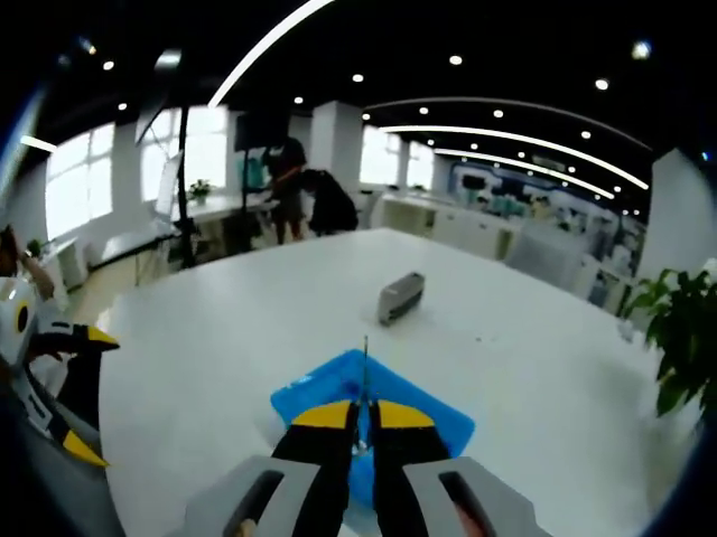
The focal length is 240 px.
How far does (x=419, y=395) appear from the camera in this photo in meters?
0.22

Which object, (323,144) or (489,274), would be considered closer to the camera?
(489,274)

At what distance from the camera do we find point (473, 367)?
1.074 feet

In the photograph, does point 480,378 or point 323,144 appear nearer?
point 480,378

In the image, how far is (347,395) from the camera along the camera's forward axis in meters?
0.27

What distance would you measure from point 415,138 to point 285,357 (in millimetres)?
6234

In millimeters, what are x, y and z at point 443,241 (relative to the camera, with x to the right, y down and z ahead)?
(913, -486, 2518)

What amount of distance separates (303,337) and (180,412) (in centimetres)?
22.7

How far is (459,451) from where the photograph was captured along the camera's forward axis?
159 millimetres

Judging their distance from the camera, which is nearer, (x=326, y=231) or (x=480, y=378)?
(x=480, y=378)

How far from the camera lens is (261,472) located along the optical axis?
1.77 inches

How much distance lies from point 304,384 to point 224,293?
351 millimetres

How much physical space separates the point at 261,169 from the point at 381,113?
360.4 centimetres

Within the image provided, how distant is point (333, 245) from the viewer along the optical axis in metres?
0.83

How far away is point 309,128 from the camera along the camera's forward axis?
3.79m

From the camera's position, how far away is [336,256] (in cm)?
72.3

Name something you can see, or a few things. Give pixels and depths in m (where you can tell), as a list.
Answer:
- tweezers (365, 376)
- container (325, 397): 0.261 m

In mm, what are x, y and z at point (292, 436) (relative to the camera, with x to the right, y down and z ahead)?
(-24, 53, 68)
